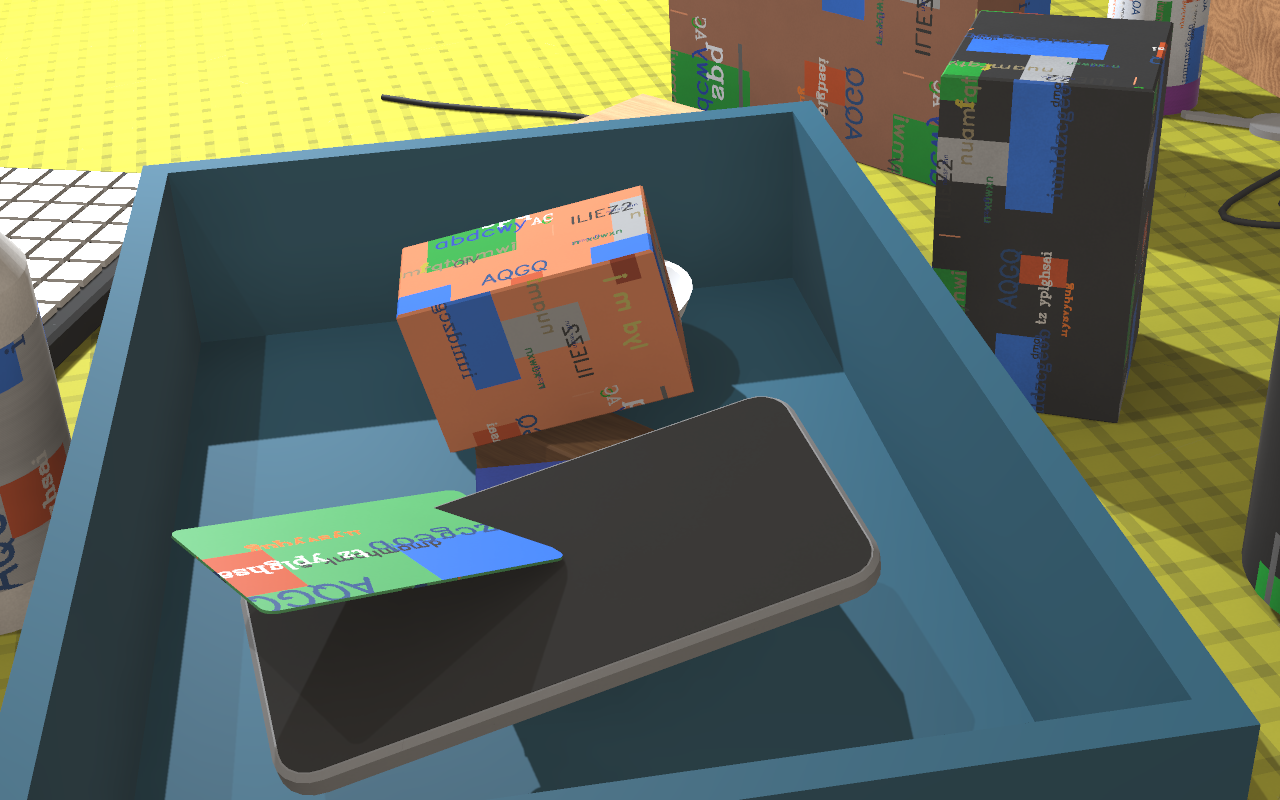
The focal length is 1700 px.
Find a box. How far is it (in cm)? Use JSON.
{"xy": [1052, 196], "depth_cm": 56.2}
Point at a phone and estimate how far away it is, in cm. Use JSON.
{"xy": [579, 623], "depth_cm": 42.7}
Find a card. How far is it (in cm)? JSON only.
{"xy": [355, 551], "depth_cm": 43.0}
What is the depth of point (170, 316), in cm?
60.4
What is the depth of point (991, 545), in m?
0.48
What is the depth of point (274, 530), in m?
0.44
